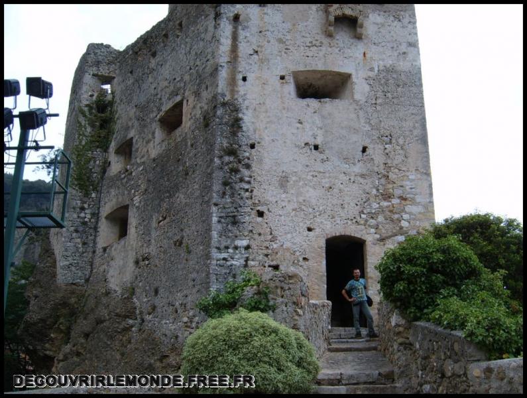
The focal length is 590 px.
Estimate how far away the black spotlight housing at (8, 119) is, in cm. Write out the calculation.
Edge pixels: (6, 107), (6, 128)
True span ≈ 28.3 cm
Span in pixels = 128 - 107 = 21 px
Distance from the camera = focal length · true span / span in pixels = 590 · 28.3 / 21 = 795.1 cm
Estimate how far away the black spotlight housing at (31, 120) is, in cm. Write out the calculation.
Edge pixels: (17, 116), (48, 116)
True span ≈ 41.5 cm
Span in pixels = 48 - 17 = 31 px
Distance from the camera = focal length · true span / span in pixels = 590 · 41.5 / 31 = 789.8 cm
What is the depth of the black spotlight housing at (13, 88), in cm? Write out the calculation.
Edge pixels: (12, 79), (12, 96)
True span ≈ 24.2 cm
Span in pixels = 96 - 79 = 17 px
Distance from the camera = focal length · true span / span in pixels = 590 · 24.2 / 17 = 839.9 cm
